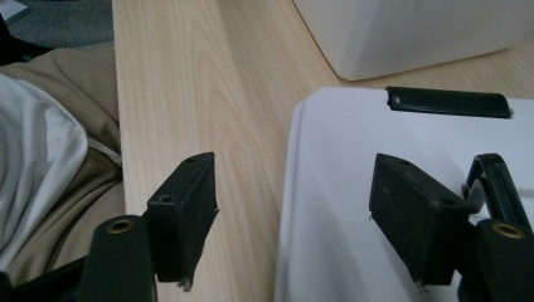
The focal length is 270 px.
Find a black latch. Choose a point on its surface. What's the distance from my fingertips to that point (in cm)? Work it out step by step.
Where the fingertips would meet: pixel (288, 166), depth: about 11.2 cm
Black latch: pixel (447, 102), depth: about 15.8 cm
Ahead = object depth - fingertip depth = 15.8 - 11.2 = 4.6 cm
Right of the fingertips: about 9.7 cm
Down from the fingertips: about -3.5 cm
Straight-line distance = sqrt(ahead^2 + right^2 + down^2) = sqrt(4.6^2 + 9.7^2 + (-3.5)^2) = 11.3 cm
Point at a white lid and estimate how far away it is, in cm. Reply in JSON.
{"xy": [353, 208], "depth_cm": 13.0}
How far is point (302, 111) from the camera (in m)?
0.163
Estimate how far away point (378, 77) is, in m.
0.203
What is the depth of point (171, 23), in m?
0.245
